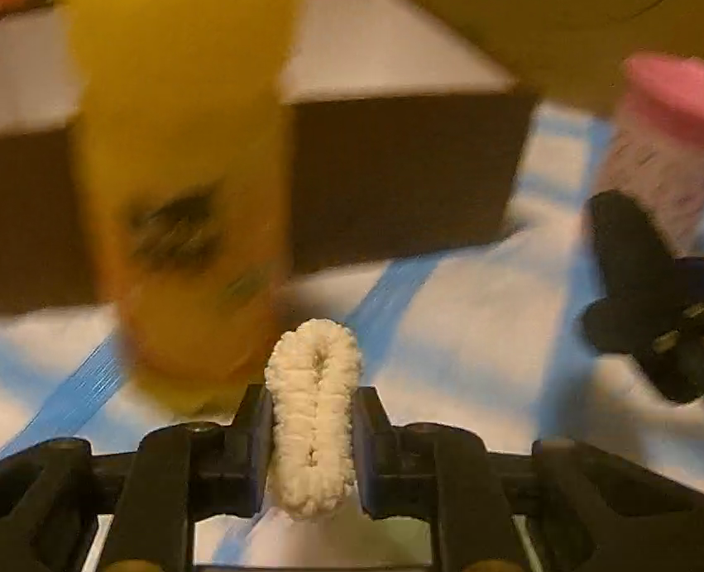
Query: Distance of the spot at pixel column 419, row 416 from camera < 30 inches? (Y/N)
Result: Y
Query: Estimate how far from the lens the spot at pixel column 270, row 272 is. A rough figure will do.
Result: 10 inches
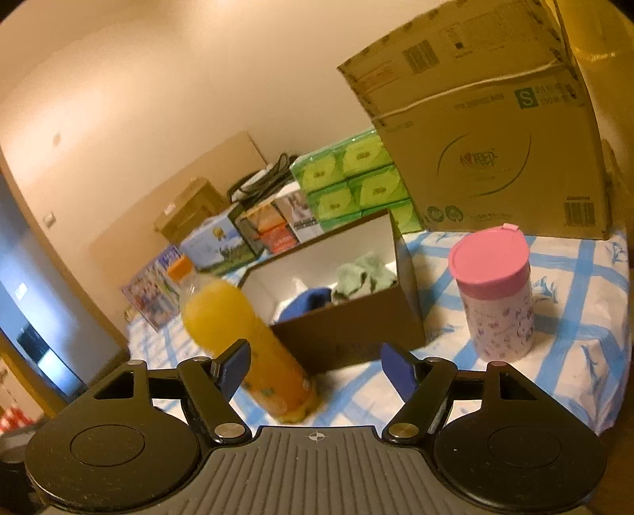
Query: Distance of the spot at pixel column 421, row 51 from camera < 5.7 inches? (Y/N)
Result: N
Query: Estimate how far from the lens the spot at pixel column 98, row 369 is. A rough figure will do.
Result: 93 inches
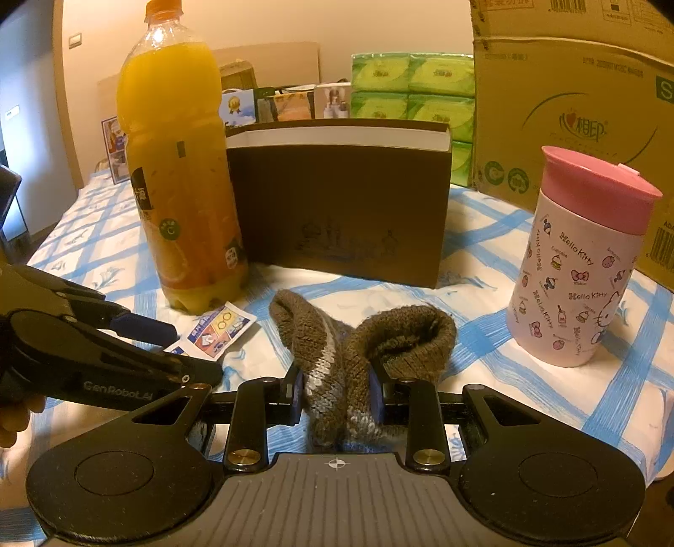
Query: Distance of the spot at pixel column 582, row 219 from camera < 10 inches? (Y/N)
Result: Y
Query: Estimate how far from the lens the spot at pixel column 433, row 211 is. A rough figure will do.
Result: 9 inches
